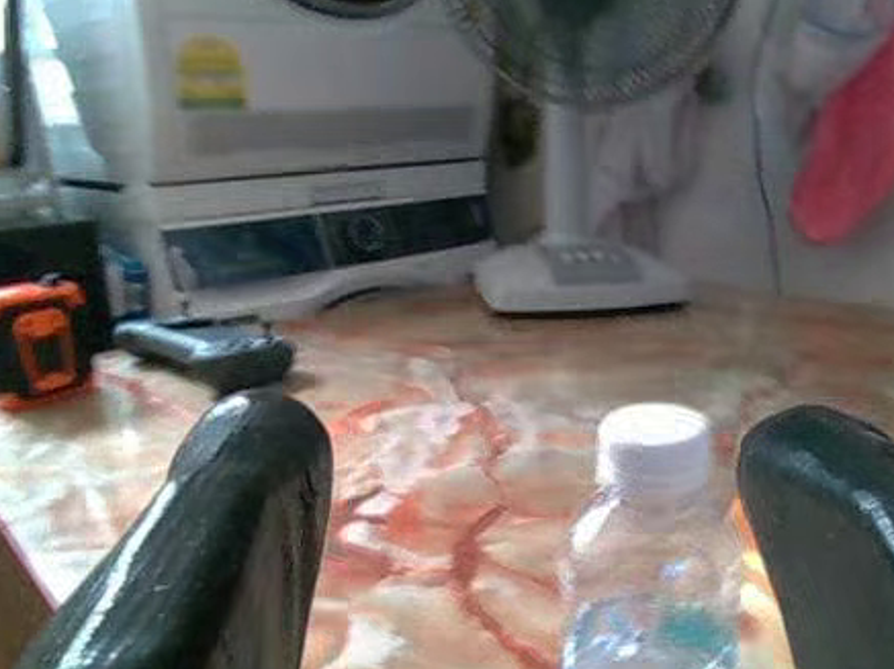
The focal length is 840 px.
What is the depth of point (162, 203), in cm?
102.5
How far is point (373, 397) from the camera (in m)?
0.66
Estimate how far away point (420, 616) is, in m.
0.38
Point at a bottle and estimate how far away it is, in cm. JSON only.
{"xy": [647, 635], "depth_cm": 22.6}
